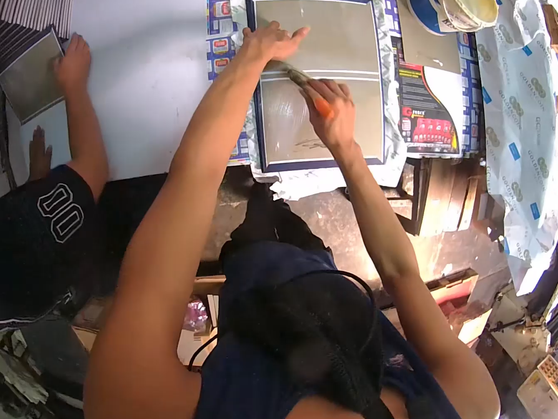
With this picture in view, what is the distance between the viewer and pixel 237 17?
1.492 feet

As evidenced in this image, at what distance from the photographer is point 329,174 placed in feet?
2.063

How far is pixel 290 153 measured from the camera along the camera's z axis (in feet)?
1.859

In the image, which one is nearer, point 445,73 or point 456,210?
point 445,73

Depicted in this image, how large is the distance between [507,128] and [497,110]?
5.8 centimetres

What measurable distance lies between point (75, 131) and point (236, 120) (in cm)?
36.2

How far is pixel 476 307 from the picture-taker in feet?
5.284

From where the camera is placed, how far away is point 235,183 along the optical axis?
1407mm

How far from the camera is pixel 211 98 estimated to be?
0.923 ft

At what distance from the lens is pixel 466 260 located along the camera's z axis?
1.789 meters

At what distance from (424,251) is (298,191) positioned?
1488 millimetres

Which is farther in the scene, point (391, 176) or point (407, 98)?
point (391, 176)

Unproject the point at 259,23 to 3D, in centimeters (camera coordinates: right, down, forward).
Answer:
(-4.3, -41.0, 45.4)

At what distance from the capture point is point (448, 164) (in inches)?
30.10

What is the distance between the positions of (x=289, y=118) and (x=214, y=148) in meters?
0.308

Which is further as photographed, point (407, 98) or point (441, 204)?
point (441, 204)

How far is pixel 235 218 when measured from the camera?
4.953ft

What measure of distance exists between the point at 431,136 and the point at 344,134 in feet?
1.185

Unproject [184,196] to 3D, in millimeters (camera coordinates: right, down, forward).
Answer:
(-90, -12, 231)

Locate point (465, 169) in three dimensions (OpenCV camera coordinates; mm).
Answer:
(731, -155, 798)

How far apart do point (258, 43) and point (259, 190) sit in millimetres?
898
